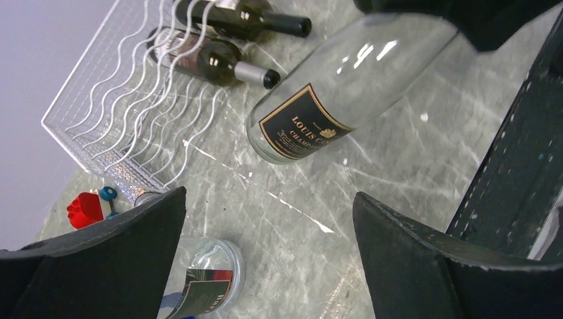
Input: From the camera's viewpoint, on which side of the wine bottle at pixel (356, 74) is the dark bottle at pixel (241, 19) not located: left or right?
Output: Right
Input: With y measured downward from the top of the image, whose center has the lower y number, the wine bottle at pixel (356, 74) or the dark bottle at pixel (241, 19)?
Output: The dark bottle
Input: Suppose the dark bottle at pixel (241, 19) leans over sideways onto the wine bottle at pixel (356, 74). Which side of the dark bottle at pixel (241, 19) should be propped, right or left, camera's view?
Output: Right
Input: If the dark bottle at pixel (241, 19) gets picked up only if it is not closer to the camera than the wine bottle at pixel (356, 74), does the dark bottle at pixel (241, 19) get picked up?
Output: Yes
